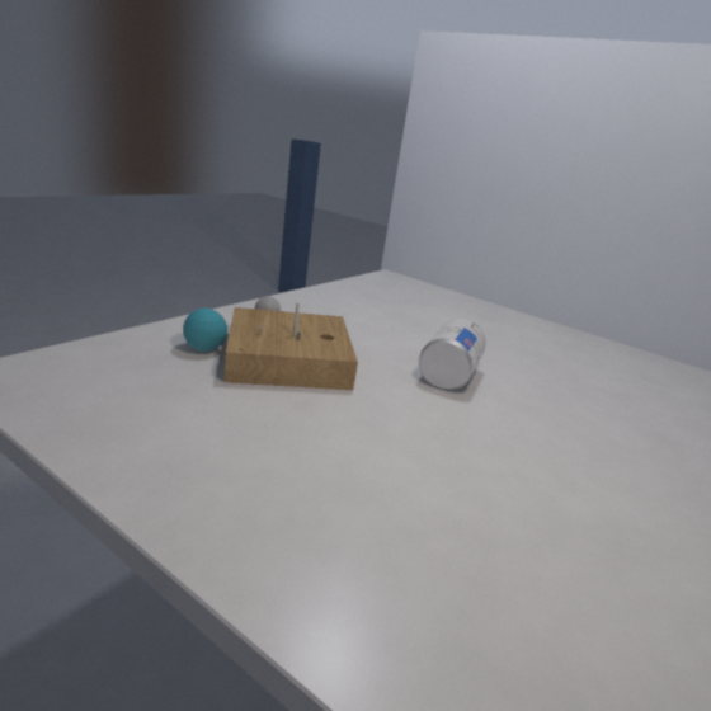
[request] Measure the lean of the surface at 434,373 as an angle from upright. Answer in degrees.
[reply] 1
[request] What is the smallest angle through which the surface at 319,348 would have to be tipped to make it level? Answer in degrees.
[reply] 0
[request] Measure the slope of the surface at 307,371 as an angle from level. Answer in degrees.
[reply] 90
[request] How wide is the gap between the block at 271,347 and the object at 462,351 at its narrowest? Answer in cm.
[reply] 9.1
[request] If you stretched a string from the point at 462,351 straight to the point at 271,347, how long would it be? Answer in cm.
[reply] 24.8
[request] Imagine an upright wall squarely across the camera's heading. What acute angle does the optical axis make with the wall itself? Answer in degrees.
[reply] 67
